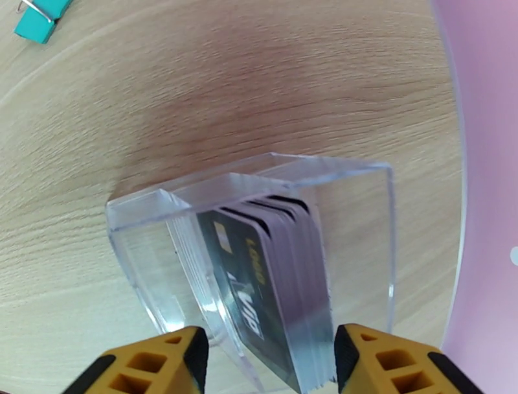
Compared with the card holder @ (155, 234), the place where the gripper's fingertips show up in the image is lower.
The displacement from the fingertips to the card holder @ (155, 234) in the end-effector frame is 61 millimeters left, 9 millimeters up and 54 millimeters forward.
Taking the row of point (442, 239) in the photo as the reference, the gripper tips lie below it.
